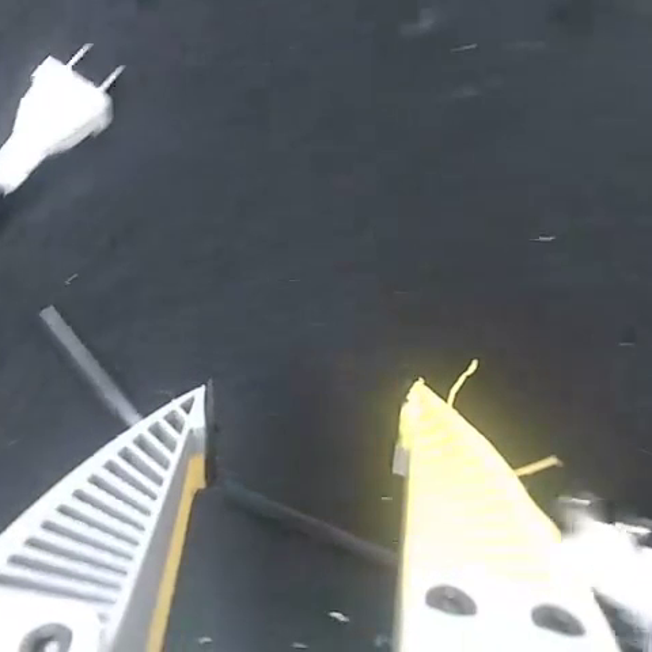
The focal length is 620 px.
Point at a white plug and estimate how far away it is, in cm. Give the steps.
Location: (64, 109)
Edges: (20, 104), (84, 137)
Size in pixels = √((84 − 20)² + (137 − 104)²) = 72 px
Physical size ≈ 2.3 cm
Depth = focal length × physical size ÷ size in pixels = 620 × 2.3 ÷ 72 = 19.8 cm
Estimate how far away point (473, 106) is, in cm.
23.5
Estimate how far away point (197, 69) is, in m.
0.220
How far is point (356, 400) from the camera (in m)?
0.192
